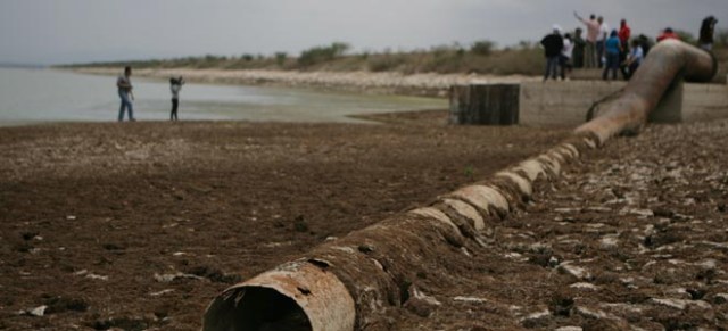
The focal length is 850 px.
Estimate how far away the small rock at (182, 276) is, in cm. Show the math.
Edges: (154, 279), (203, 276)
Physical size ≈ 32.0 cm
Apparent size = sqrt((203 - 154)^2 + (279 - 276)^2) = 49 px
Distance = focal length * physical size / apparent size = 850 * 32.0 / 49 = 555.1 cm
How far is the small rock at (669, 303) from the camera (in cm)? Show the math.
Edges: (652, 298), (686, 306)
Physical size ≈ 19.6 cm
Apparent size = sqrt((686 - 652)^2 + (306 - 298)^2) = 35 px
Distance = focal length * physical size / apparent size = 850 * 19.6 / 35 = 476.0 cm
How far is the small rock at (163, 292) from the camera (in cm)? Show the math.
Edges: (150, 295), (174, 289)
Physical size ≈ 15.7 cm
Apparent size = sqrt((174 - 150)^2 + (295 - 289)^2) = 25 px
Distance = focal length * physical size / apparent size = 850 * 15.7 / 25 = 533.8 cm
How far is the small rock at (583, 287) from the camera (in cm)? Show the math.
Edges: (569, 284), (598, 288)
Physical size ≈ 17.8 cm
Apparent size = sqrt((598 - 569)^2 + (288 - 284)^2) = 29 px
Distance = focal length * physical size / apparent size = 850 * 17.8 / 29 = 521.7 cm
